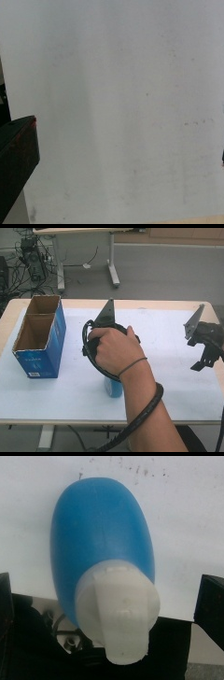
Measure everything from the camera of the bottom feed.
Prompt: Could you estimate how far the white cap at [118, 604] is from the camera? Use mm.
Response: 67 mm

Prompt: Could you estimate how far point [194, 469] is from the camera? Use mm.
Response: 241 mm

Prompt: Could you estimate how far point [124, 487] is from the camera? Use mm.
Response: 224 mm

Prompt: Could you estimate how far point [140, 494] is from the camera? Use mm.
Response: 238 mm

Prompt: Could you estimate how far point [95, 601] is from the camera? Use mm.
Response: 71 mm

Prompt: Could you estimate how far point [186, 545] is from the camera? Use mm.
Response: 276 mm

